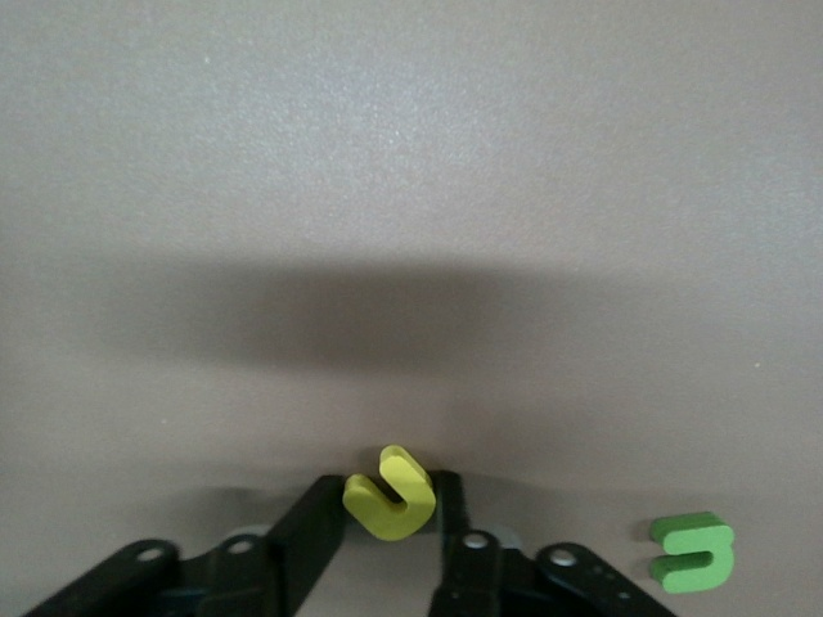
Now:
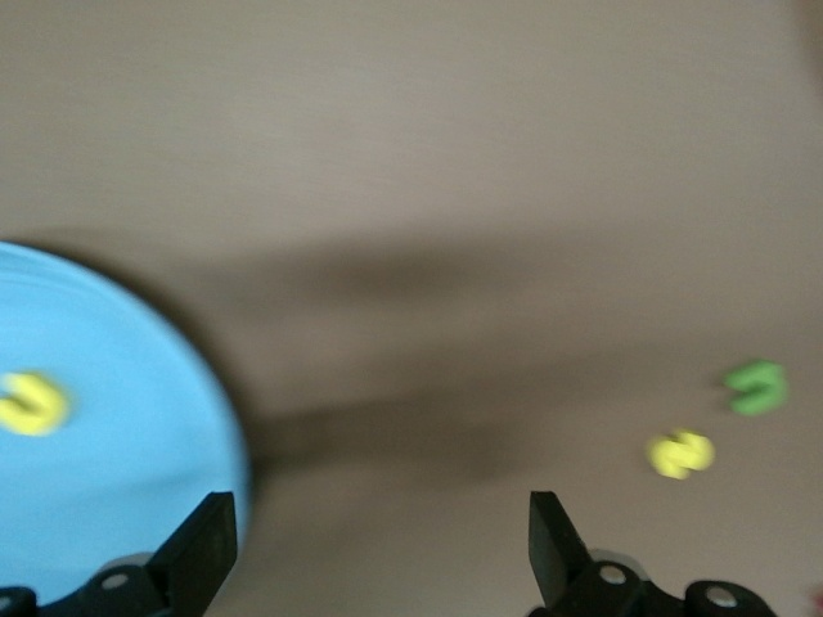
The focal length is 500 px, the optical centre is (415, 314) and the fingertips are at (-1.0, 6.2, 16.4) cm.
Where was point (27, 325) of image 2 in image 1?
out of view
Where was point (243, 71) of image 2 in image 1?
out of view
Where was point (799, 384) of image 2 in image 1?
[745, 565]
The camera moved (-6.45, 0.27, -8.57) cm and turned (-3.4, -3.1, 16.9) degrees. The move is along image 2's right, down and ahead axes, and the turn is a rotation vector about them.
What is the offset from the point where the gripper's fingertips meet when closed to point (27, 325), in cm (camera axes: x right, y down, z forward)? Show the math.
In image 1: out of view, so can't triangulate
Depth ≈ 20.2 cm
Right of the camera ≈ -15.9 cm
Down from the camera ≈ 0.5 cm
Offset = (right, down, depth) - fingertips = (-15.9, 0.5, 20.2) - (-1.0, 6.2, 16.4) = (-14.9, -5.7, 3.8) cm
Between the fingers? no
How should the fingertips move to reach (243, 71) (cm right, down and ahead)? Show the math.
In image 1: out of view, so can't triangulate
Depth ≈ 19.5 cm
Right of the camera ≈ -6.8 cm
Down from the camera ≈ -9.6 cm
Offset = (right, down, depth) - fingertips = (-6.8, -9.6, 19.5) - (-1.0, 6.2, 16.4) = (-5.8, -15.8, 3.1) cm
Between the fingers? no
